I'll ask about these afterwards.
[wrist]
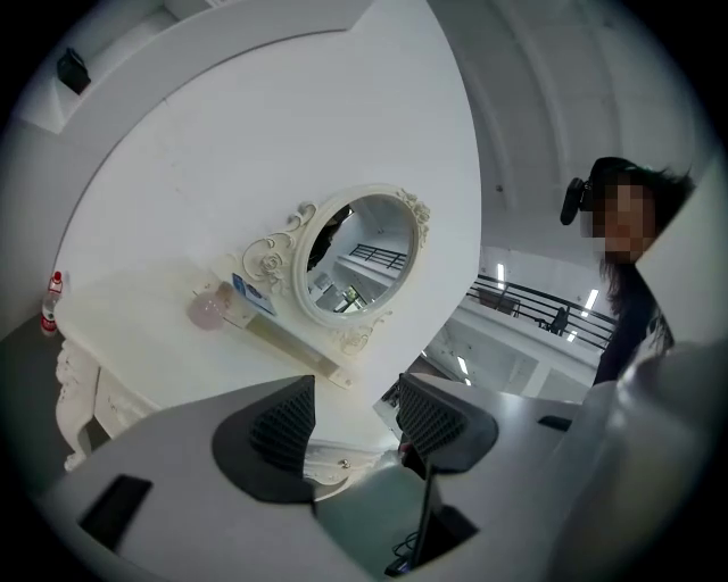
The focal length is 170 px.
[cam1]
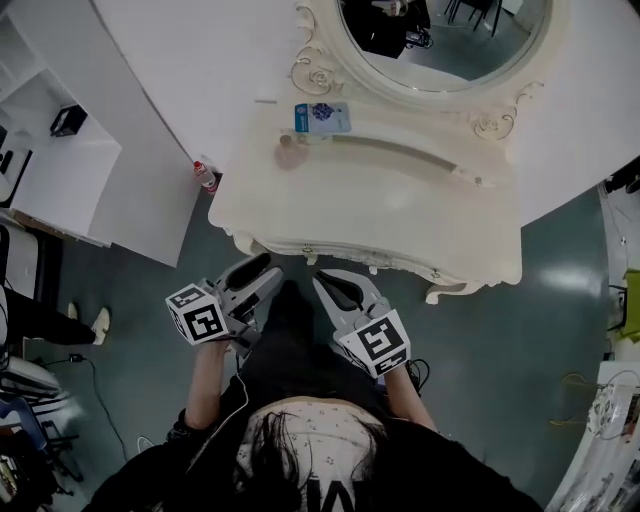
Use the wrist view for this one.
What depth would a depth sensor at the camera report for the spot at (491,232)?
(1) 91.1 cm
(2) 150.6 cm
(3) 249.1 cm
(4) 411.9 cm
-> (4) 411.9 cm
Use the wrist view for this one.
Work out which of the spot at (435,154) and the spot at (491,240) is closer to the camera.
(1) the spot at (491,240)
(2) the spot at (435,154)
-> (2) the spot at (435,154)
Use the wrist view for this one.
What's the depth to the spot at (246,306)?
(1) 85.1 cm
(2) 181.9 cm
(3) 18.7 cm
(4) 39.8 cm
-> (4) 39.8 cm
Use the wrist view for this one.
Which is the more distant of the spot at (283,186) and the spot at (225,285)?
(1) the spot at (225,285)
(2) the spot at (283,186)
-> (2) the spot at (283,186)
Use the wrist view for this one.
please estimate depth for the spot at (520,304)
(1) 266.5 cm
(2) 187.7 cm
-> (1) 266.5 cm
